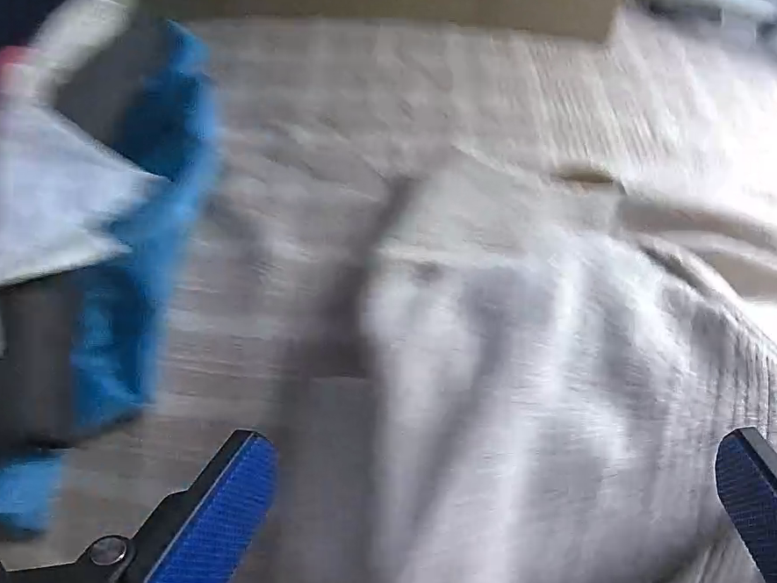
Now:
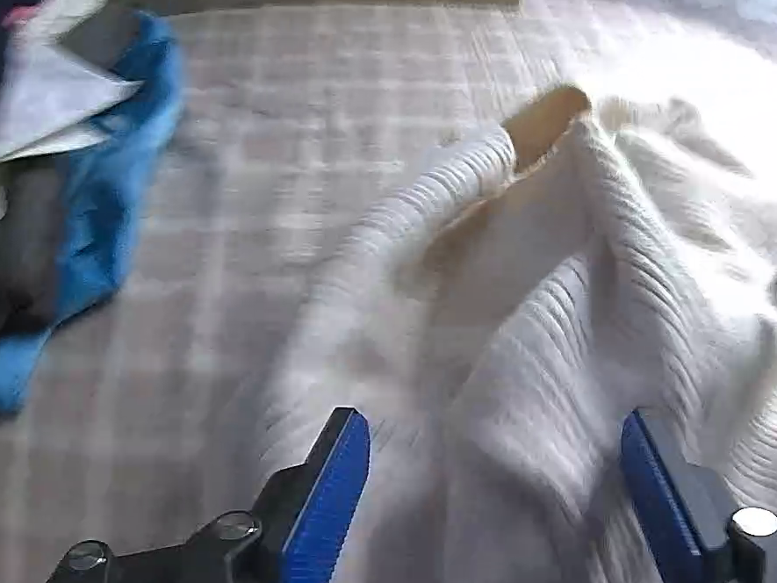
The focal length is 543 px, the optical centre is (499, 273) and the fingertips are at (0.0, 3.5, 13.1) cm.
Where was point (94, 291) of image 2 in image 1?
[118, 406]
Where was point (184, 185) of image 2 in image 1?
[221, 269]
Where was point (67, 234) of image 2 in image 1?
[82, 329]
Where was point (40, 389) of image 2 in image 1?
[60, 518]
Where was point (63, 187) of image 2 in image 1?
[73, 279]
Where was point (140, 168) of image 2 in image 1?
[166, 250]
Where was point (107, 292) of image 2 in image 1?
[133, 410]
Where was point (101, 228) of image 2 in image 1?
[122, 324]
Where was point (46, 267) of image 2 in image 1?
[58, 378]
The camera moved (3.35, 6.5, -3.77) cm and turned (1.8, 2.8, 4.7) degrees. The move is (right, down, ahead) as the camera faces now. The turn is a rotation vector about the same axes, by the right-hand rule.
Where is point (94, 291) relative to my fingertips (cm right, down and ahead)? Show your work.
Match in image 1: (118, 406)
Lens distortion: too large to triangulate
Depth ≈ 20.9 cm
Right of the camera ≈ -19.6 cm
Down from the camera ≈ 0.9 cm
From the fingertips = (right, down, depth) - fingertips = (-19.6, 0.9, 20.9) - (0.0, 3.5, 13.1) = (-19.6, -2.6, 7.8) cm
Would the fingertips close on that exact spot? no
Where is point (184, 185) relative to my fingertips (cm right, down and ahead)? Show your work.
Match in image 1: (221, 269)
Lens distortion: too large to triangulate
Depth ≈ 26.3 cm
Right of the camera ≈ -17.5 cm
Down from the camera ≈ -4.9 cm
From the fingertips = (right, down, depth) - fingertips = (-17.5, -4.9, 26.3) - (0.0, 3.5, 13.1) = (-17.5, -8.4, 13.2) cm
Would the fingertips close on that exact spot? no
